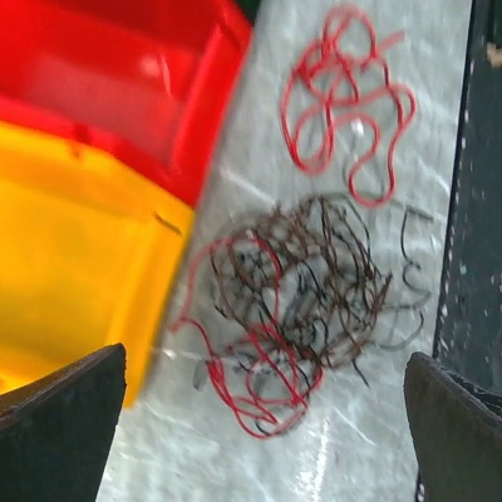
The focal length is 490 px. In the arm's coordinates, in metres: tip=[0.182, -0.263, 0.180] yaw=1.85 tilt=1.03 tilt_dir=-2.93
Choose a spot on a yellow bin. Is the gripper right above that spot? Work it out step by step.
Yellow bin: pixel (32, 250)
Spot straight below the gripper: (244, 368)
Error right in the image ≈ -0.132 m
Error up in the image ≈ 0.069 m
Image right, in the arm's axes = (cos(yaw), sin(yaw)) = (cos(1.85), sin(1.85)) = (-0.276, 0.961)
Image up, in the arm's axes = (-sin(yaw), cos(yaw)) = (-0.961, -0.276)
Move = error right * image right + error up * image up = -0.132 * (-0.276, 0.961) + 0.069 * (-0.961, -0.276) = (-0.030, -0.146) m
Goal = tip + move = (0.182, -0.263) + (-0.030, -0.146) = (0.152, -0.409) m
Length of the move = sqrt((-0.030)^2 + (-0.146)^2) = 0.149 m
Lined up (within 0.02 m)? 0.149 >= 0.02, so no
